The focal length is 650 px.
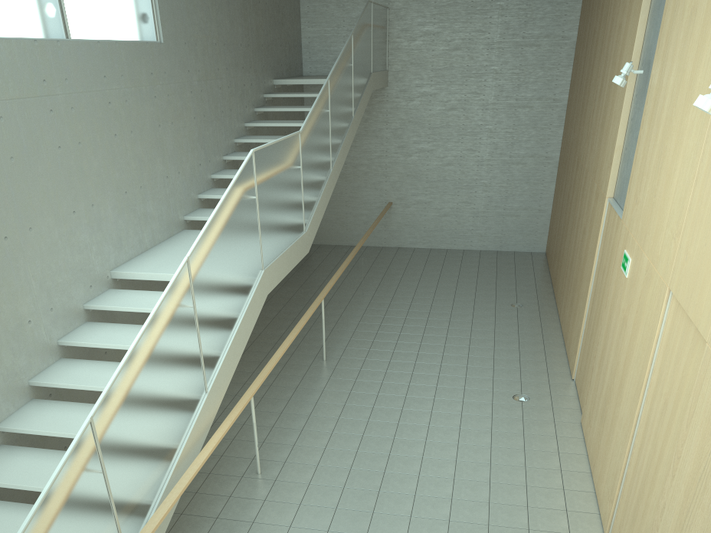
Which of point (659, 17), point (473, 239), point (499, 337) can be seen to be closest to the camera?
point (659, 17)

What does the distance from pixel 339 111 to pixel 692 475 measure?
699 centimetres

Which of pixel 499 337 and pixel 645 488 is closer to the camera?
pixel 645 488

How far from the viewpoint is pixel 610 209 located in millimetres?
7012

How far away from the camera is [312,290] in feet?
36.6

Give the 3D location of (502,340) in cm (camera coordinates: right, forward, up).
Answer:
(199, 896, -98)

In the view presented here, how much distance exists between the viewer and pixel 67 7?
6200 mm

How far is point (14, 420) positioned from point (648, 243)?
4.96 meters

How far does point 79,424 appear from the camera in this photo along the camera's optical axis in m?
4.82

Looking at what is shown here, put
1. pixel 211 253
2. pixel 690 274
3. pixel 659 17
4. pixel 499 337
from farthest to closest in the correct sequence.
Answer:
pixel 499 337
pixel 659 17
pixel 211 253
pixel 690 274

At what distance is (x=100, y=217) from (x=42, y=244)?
3.07 feet

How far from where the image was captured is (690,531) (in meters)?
3.10

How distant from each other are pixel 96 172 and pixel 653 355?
4997mm

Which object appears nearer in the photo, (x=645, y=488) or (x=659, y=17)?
(x=645, y=488)

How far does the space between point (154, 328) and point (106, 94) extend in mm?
3294

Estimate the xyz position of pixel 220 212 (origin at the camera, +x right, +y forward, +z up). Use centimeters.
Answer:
(-103, 526, 39)

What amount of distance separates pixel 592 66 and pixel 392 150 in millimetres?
4387

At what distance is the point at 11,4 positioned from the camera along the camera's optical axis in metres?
5.51

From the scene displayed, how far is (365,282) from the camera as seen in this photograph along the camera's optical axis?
1153cm

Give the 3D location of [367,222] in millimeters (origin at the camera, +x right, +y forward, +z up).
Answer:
(236, 13818, 820)

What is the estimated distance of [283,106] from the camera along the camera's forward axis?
1092 centimetres

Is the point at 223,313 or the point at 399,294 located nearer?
the point at 223,313

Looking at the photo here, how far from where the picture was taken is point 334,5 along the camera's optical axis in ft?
42.6
